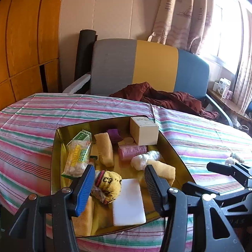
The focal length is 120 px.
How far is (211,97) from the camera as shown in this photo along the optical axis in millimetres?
1105

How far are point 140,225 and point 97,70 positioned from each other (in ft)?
3.555

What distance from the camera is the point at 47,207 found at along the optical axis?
5.4 cm

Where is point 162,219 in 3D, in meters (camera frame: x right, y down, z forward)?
(0.079, 0.186, 0.177)

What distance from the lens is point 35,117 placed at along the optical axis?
0.403m

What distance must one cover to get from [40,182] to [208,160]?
0.502 m

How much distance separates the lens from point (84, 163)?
225 mm

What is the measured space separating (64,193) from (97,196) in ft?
0.404

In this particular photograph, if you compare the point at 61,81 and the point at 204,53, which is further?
the point at 61,81

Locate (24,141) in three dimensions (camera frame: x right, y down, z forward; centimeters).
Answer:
(-34.4, 4.6, 29.4)

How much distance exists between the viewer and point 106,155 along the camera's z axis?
23.7cm

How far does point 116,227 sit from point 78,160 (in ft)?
0.514

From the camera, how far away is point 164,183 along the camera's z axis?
0.085 meters

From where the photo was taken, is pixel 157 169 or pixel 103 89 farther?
pixel 103 89

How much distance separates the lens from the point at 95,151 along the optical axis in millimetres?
305

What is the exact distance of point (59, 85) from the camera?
1.234 m
